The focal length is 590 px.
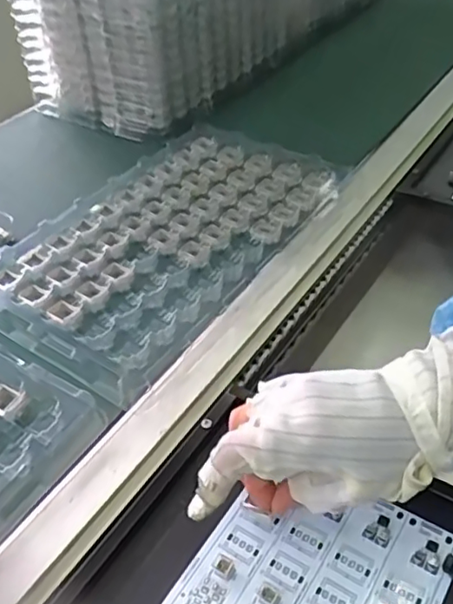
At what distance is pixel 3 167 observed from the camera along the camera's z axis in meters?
0.69

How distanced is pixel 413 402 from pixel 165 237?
31.0 centimetres

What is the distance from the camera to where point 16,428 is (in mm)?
394

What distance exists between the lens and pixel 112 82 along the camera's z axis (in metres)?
0.69

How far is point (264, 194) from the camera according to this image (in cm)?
57.7

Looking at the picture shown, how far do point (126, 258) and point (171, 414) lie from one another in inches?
6.76

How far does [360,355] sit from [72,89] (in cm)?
47.1

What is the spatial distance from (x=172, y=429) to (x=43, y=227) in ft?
0.83

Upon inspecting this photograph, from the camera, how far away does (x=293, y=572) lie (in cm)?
32.6

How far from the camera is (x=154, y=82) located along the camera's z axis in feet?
2.19

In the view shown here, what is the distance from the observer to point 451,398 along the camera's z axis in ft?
0.93

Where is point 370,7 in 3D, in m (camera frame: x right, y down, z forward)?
(0.250, -0.506, 1.026)

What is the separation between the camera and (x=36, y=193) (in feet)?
2.14

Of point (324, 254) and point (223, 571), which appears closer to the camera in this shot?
point (223, 571)

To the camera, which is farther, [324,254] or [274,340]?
[324,254]

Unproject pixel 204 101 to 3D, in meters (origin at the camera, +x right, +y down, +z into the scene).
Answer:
(-0.027, -0.249, 0.743)

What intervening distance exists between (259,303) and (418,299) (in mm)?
254

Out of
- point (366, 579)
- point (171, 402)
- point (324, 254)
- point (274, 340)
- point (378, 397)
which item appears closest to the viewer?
point (378, 397)

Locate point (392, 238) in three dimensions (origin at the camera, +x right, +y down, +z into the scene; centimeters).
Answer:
(19.4, -7.4, 67.9)

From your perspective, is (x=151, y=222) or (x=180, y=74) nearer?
(x=151, y=222)

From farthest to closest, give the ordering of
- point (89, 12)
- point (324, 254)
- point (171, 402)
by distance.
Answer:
point (89, 12) > point (324, 254) > point (171, 402)

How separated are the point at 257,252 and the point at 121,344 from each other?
0.479 ft

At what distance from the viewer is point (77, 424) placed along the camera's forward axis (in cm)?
39.6
